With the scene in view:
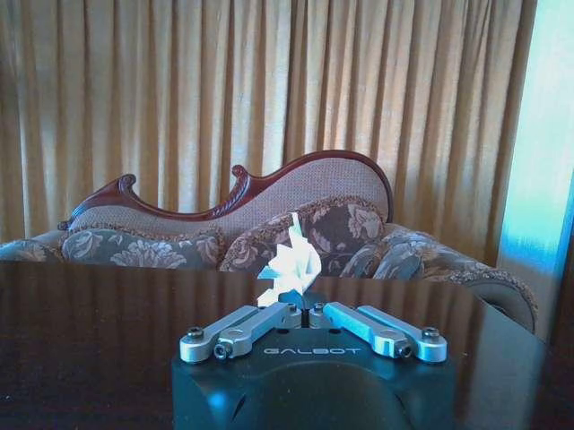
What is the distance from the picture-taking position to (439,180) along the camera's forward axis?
7.859ft

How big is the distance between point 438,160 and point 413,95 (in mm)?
470

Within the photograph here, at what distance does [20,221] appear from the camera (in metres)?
2.297

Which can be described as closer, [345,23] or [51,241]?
[51,241]

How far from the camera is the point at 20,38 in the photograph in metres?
2.135

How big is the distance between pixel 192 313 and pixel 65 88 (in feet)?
7.647

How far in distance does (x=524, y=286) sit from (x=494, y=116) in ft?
5.729

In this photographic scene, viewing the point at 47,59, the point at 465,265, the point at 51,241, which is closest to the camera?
the point at 465,265

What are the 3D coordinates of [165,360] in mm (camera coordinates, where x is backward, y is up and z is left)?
(-367, -151, 124)

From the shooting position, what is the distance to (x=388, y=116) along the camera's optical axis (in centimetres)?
233.0

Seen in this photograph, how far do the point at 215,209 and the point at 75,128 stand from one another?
1.189m

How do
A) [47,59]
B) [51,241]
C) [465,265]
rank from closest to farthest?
[465,265] < [51,241] < [47,59]

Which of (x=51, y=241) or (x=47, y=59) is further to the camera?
(x=47, y=59)

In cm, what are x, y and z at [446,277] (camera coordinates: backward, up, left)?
(-102.3, -17.7, -47.8)

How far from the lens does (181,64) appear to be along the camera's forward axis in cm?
220.2

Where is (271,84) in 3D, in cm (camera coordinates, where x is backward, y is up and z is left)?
(-222.6, 84.2, 7.5)

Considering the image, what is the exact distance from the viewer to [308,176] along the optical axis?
1777 mm

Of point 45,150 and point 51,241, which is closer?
point 51,241

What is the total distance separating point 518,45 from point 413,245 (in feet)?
5.956

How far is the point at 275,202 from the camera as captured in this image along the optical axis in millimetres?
1769

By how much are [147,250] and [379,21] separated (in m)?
1.981

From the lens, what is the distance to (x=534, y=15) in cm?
223.0

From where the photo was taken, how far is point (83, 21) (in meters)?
2.137
